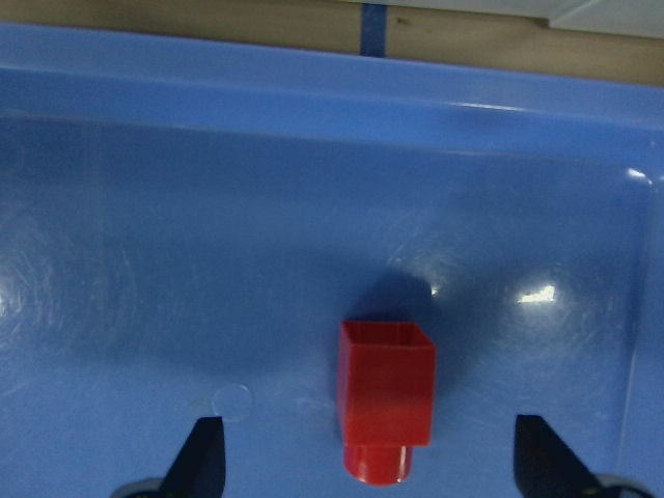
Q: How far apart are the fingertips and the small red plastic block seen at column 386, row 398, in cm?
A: Around 1.2 centimetres, I'd say.
